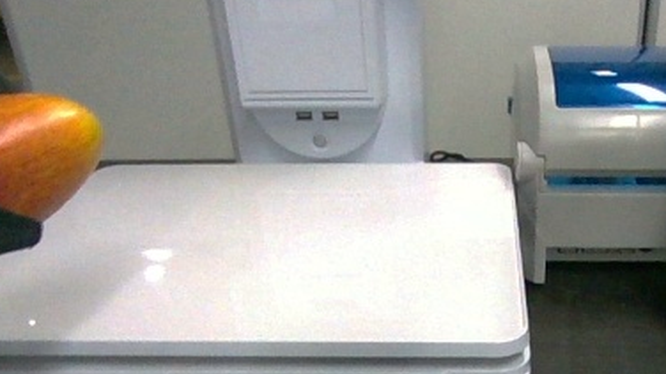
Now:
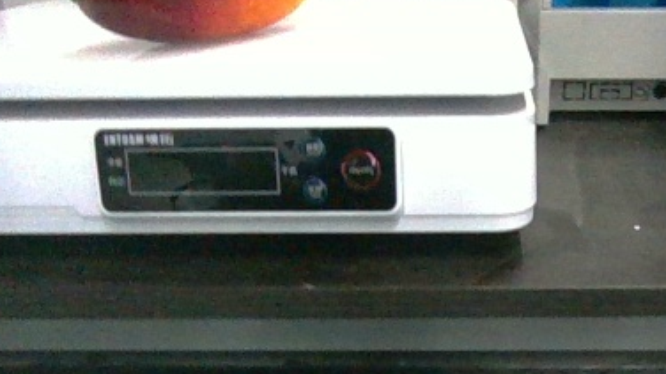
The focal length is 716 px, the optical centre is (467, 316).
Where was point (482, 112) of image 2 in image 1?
[486, 368]
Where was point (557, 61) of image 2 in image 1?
[553, 232]
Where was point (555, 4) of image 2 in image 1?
[551, 186]
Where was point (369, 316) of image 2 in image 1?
out of view
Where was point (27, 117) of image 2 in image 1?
[114, 369]
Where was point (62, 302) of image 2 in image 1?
out of view
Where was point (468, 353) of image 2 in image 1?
out of view
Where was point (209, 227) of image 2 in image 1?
out of view
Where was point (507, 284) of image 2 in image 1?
out of view
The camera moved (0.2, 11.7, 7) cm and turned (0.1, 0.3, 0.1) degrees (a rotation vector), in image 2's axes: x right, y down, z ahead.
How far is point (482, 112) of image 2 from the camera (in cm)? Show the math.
Match in image 1: (486, 368)
Lens distortion: small
With the camera's turn undone = (486, 368) rotated by (-0.1, -0.3, -0.1) degrees = (482, 369)
Shift in y = 369 - 112 = 257 px
Pixels from centre = 369 - 316 = 53 px
Depth = (focal length * move down - pixels from centre * move ahead) / shift = (716 * 11.7 - 53 * 7) / 257 = (8377.2 - 371) / 257 = 8006.2 / 257 = 31.2 cm
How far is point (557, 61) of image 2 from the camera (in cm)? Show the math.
Match in image 1: (553, 232)
Lens distortion: small
With the camera's turn undone = (553, 232) rotated by (-0.1, -0.3, -0.1) degrees = (549, 233)
Shift in y = 233 - 61 = 172 px
Pixels from centre = 233 - 316 = -83 px
Depth = (focal length * move down - pixels from centre * move ahead) / shift = (716 * 11.7 - (-83) * 7) / 172 = (8377.2 - (-581)) / 172 = 8958.2 / 172 = 52.1 cm
